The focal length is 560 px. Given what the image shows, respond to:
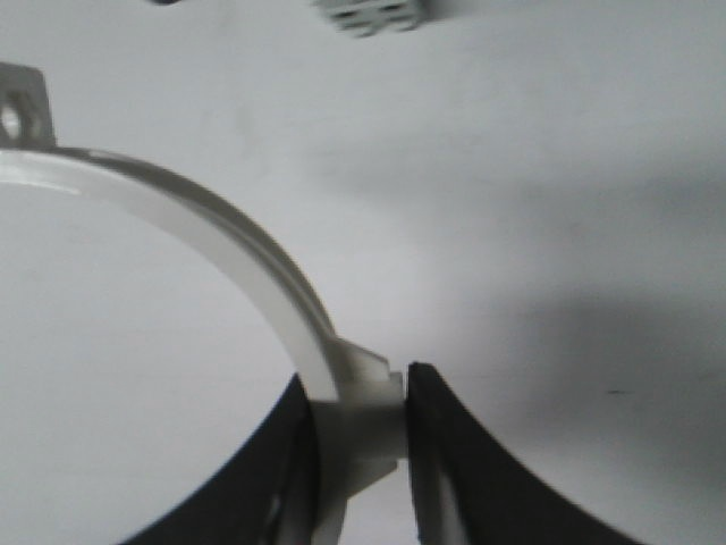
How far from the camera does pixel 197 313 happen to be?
0.259 m

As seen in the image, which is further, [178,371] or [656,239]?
[178,371]

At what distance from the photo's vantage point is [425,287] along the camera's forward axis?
0.761ft

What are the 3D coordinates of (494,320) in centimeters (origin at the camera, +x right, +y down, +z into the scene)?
(5.4, 2.5, 22.6)

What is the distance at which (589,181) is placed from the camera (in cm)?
21.4

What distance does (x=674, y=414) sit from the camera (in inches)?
8.33

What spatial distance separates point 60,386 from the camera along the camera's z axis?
28.1 centimetres

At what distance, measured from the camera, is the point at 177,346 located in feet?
0.860

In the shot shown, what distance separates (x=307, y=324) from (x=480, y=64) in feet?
0.530

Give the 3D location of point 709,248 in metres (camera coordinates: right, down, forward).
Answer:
(0.128, -0.004, 0.206)

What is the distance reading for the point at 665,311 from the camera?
21.0 cm

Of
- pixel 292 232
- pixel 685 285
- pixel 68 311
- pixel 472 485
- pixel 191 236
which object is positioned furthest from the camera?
pixel 68 311

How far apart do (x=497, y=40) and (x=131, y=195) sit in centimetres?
17.1

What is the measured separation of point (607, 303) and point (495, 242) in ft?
0.157

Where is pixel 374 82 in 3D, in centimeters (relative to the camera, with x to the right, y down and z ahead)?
(0.6, -7.3, 23.2)

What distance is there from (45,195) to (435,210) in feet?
0.617

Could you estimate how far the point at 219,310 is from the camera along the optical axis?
0.839 feet

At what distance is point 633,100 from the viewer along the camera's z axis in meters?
0.209

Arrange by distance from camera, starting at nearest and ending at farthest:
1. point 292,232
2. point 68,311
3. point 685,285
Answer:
1. point 685,285
2. point 292,232
3. point 68,311

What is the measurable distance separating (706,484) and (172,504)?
227 millimetres

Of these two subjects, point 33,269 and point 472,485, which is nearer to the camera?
point 472,485

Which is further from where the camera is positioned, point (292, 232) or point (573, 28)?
point (292, 232)

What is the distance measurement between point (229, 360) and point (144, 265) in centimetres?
6.1
